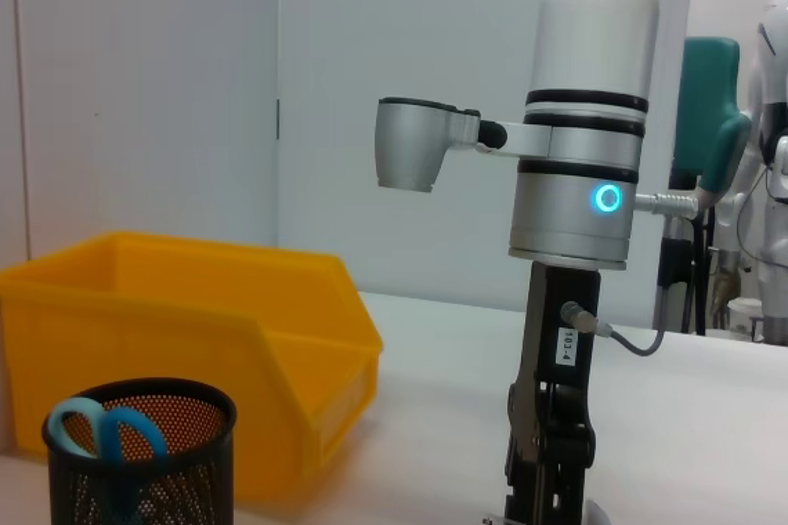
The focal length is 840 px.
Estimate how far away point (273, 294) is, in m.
0.596
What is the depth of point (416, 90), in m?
0.866
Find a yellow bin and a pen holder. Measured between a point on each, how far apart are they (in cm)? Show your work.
Yellow bin: at (166, 322), depth ≈ 47.8 cm
Pen holder: at (172, 499), depth ≈ 34.6 cm
Offset across the image ≈ 6.3 cm
Depth offset = 47.8 - 34.6 = 13.2 cm
Straight-line distance = sqrt(offset across the image^2 + depth offset^2) = sqrt(6.3^2 + 13.2^2) = 14.6 cm
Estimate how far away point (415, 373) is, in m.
0.698
